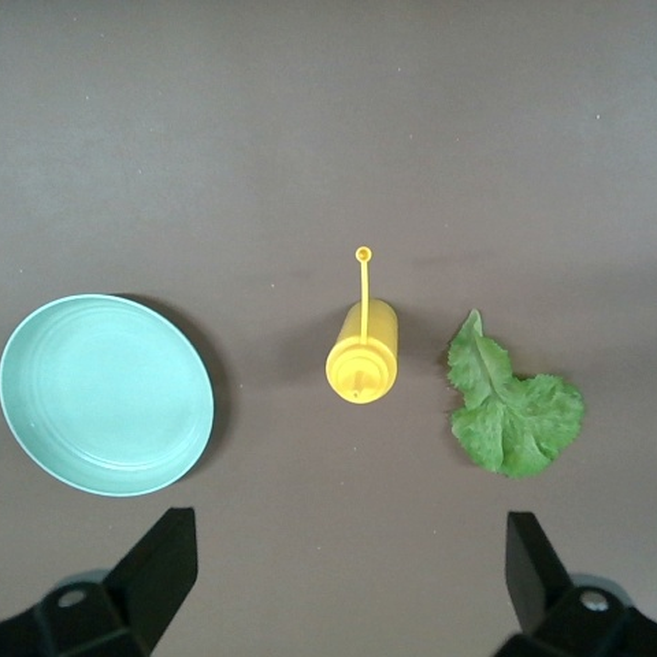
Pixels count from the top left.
Would a rightward motion of the gripper carry it toward the mint-green plate at (106, 393)? (Y/N)
N
Would a straight-line move of 10 centimetres from the gripper's fingertips be too short to reach the yellow squeeze bottle? (Y/N)
Y
Say left or right: where is the gripper relative to the green lettuce leaf in the picture?
left
quick depth q: does the green lettuce leaf need to go farther from the cam or closer to the cam to get to the yellow squeeze bottle?
closer
If the mint-green plate at (106, 393) were pushed to the yellow squeeze bottle, would it move closer to the viewer or farther from the viewer?
closer
